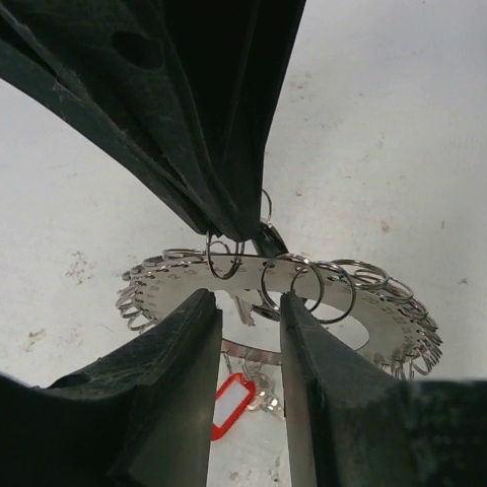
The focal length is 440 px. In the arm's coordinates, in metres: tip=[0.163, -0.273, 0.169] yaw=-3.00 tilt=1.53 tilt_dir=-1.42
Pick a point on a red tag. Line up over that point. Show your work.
Red tag: at (235, 395)
Where the gripper would land: (246, 298)
Offset right in the picture ≈ -0.047 m
Offset up in the picture ≈ 0.021 m, after correcting for the viewing angle (in raw pixels, the point is below the landing spot)
Picture right, in the arm's axes = (cos(yaw), sin(yaw)) = (cos(-3.00), sin(-3.00)) = (-0.990, -0.141)
Picture up, in the arm's axes = (-sin(yaw), cos(yaw)) = (0.141, -0.990)
Move = offset right · picture right + offset up · picture up = -0.047 · (-0.990, -0.141) + 0.021 · (0.141, -0.990) = (0.049, -0.014) m
Target = tip + move = (0.163, -0.273) + (0.049, -0.014) = (0.212, -0.287) m
Distance to move = √(0.049² + (-0.014)²) = 0.051 m
Lined up to begin with (within 0.02 m)? 0.051 ≥ 0.02, so no
